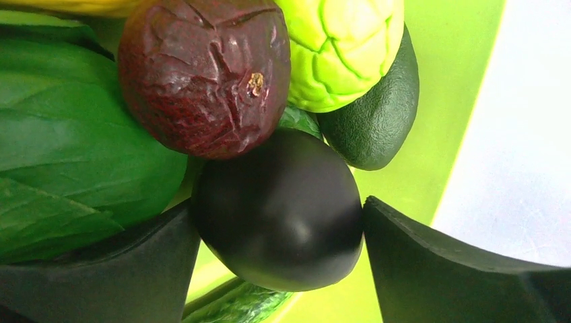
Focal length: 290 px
Please give distance of the spot at pixel (479,130) from the spot at pixel (489,169). Answer in centimeters. Just the number. 4.5
Straight-line distance, the spot at pixel (456,275) to the spot at pixel (241,268)? Answer in centimeters. Just the number. 7.4
Which would the camera see as farther away: the spot at pixel (489,169) or the spot at pixel (95,102)? spot at pixel (489,169)
which is nearer, the spot at pixel (479,130) or the spot at pixel (456,275) spot at pixel (456,275)
How much is the distance from the spot at pixel (275,49) to the spot at pixel (490,44)? Answer in centimeters. Just the number. 13.3
Estimate depth: the spot at pixel (275,49). Answer in centimeters. Just the number. 8.2
Check: the spot at pixel (241,268) nearer than 20 centimeters to camera? yes
How far is the spot at pixel (490,44) from where the picture was taken? Answer in centimeters. Just the number. 15.1
